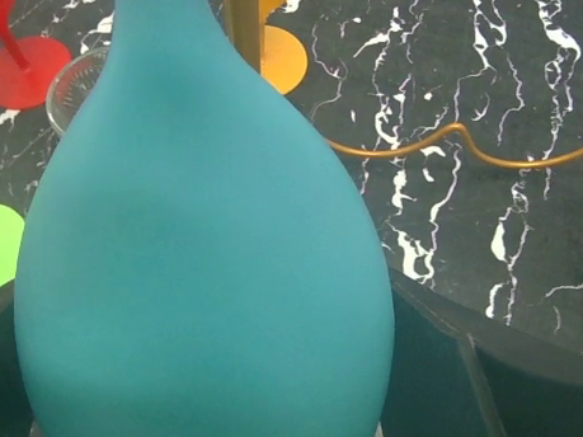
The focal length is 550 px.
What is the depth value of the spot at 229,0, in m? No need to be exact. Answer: Somewhere near 0.16 m.
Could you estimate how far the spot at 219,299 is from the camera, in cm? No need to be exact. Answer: 8 cm, roughly.
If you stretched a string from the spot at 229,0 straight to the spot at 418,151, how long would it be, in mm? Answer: The distance is about 269 mm.
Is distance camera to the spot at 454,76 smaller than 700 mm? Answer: Yes
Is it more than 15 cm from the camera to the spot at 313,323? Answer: No
